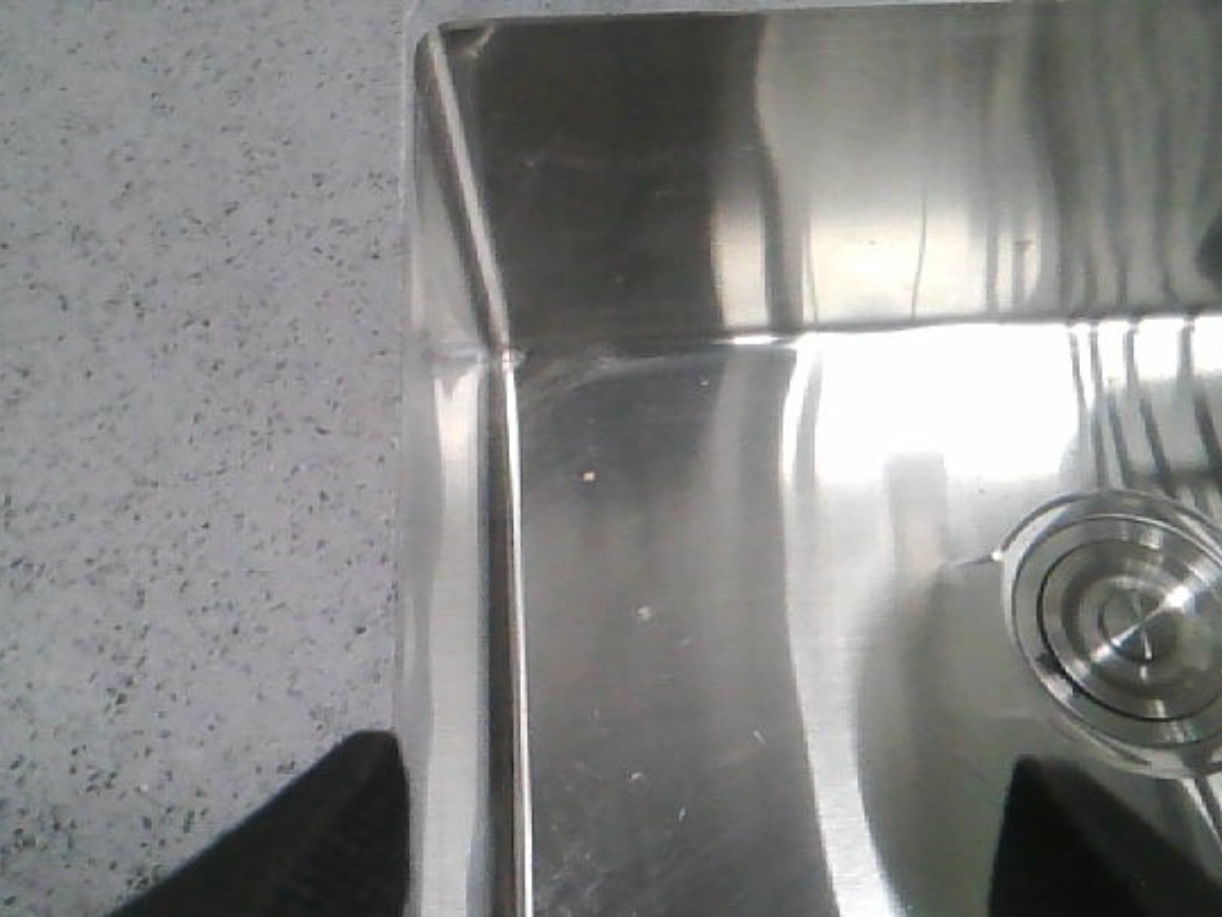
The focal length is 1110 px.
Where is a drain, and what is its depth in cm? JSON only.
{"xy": [1134, 612], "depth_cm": 50.0}
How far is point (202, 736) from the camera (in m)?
0.26
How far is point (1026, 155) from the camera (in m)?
0.46
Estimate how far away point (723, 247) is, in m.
0.48
